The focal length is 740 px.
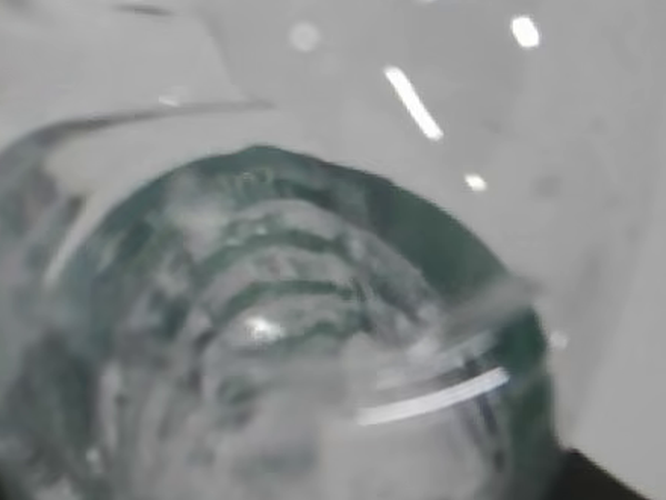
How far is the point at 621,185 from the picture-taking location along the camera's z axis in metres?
0.337

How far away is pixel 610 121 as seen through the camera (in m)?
0.336

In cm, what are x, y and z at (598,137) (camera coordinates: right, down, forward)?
(11.6, -5.0, 33.5)

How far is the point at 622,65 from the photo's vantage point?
336 millimetres

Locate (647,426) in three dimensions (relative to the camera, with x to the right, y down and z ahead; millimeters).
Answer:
(140, 79, 348)

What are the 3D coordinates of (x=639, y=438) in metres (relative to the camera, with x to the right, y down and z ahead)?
(0.137, 0.084, 0.348)

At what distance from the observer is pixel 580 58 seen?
0.335 metres

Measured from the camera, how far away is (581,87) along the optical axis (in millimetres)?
335

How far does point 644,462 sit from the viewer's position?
1.142ft

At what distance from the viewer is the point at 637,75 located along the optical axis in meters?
0.336

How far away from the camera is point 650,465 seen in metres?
0.348

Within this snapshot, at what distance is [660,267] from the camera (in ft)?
1.128
